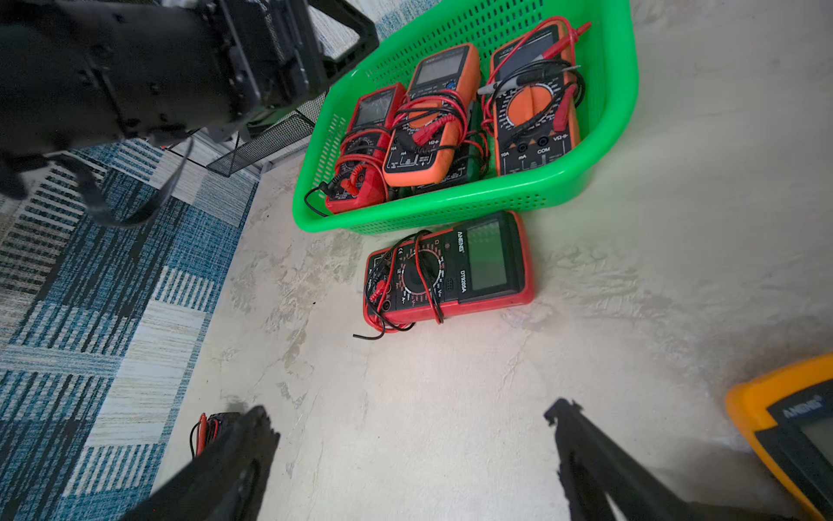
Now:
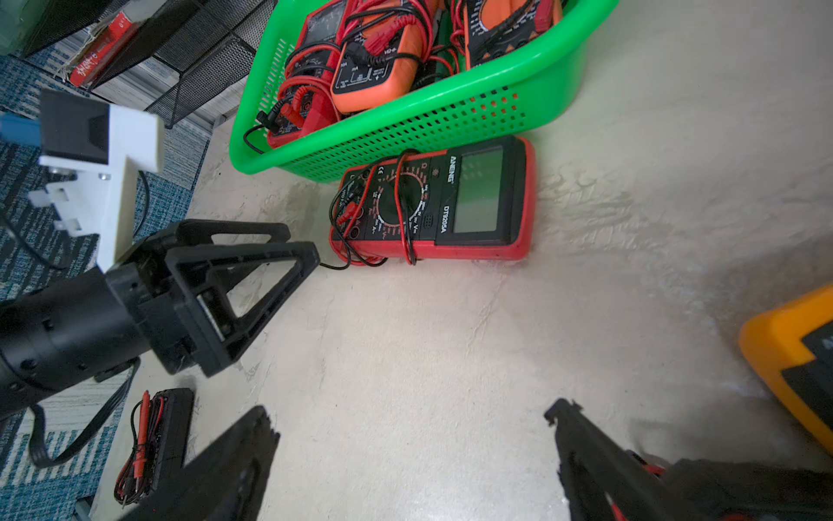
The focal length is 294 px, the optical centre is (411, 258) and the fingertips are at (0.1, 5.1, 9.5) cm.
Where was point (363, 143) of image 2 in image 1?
[410, 221]
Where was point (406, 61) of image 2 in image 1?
[447, 150]
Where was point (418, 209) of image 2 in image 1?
[438, 277]
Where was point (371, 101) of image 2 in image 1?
[416, 180]
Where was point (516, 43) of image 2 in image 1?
[537, 138]
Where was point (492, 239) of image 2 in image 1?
[505, 290]
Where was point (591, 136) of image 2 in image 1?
[603, 216]
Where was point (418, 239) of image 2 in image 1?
[443, 301]
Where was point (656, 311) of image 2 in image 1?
[659, 372]
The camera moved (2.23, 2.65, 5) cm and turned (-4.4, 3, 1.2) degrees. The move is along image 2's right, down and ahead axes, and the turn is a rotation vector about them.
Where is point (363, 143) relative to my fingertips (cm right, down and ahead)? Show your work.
Same point in image 1: (410, 221)
Lens distortion: small, but non-square pixels can throw off triangulation
Estimated depth: about 26.4 cm
Right of the camera: about -4.3 cm
Down from the camera: about -9.6 cm
Offset = (right, down, depth) - fingertips = (-4.3, -9.6, 26.4) - (0.1, 5.1, 9.5) = (-4.4, -14.7, 16.9) cm
If I closed now, would that point be between the fingertips? no
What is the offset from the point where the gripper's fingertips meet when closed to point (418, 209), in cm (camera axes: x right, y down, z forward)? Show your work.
Same point in image 1: (438, 277)
Lens distortion: small, but non-square pixels can throw off triangulation
Estimated depth: about 24.3 cm
Right of the camera: about 0.6 cm
Down from the camera: about -3.7 cm
Offset = (right, down, depth) - fingertips = (0.6, -3.7, 24.3) - (0.1, 5.1, 9.5) = (0.5, -8.8, 14.8) cm
If I closed now, would that point be between the fingertips? no
